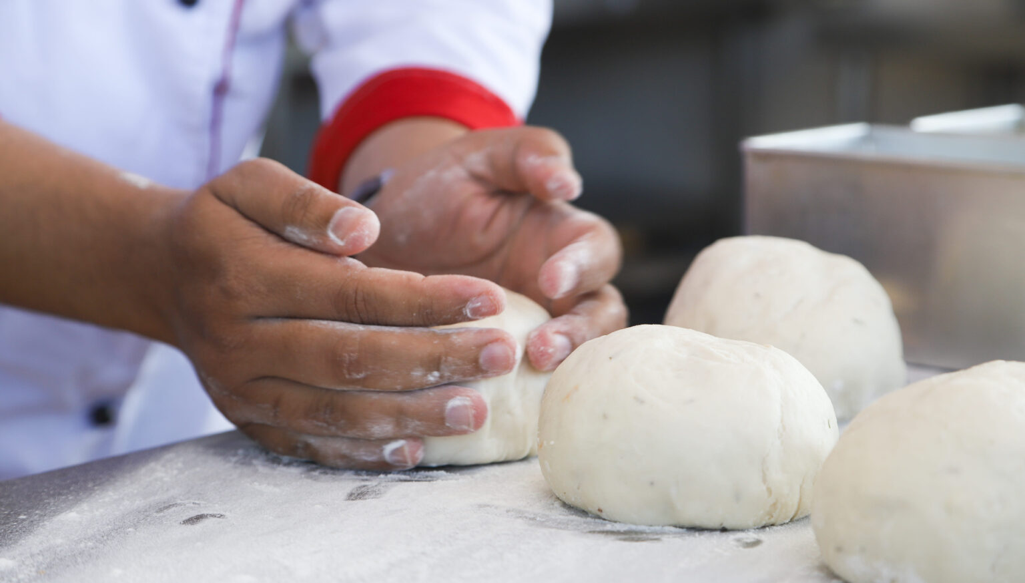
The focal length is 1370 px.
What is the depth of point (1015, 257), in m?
0.60
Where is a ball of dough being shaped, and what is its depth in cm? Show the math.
Location: (684, 430)
Opposite edges: (540, 420), (835, 441)
Size in pixels = √((835 − 540)² + (441 − 420)²) = 296 px
Real size ≈ 10.0 cm
Depth = focal length × real size ÷ size in pixels = 1370 × 10.0 ÷ 296 = 46.3 cm
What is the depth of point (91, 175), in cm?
56.0
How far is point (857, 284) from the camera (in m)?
0.59
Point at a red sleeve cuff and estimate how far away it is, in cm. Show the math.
Location: (402, 105)
Opposite edges: (313, 141), (488, 91)
Size in pixels = √((488 − 313)² + (141 − 91)²) = 182 px
Real size ≈ 9.4 cm
Depth = focal length × real size ÷ size in pixels = 1370 × 9.4 ÷ 182 = 70.8 cm
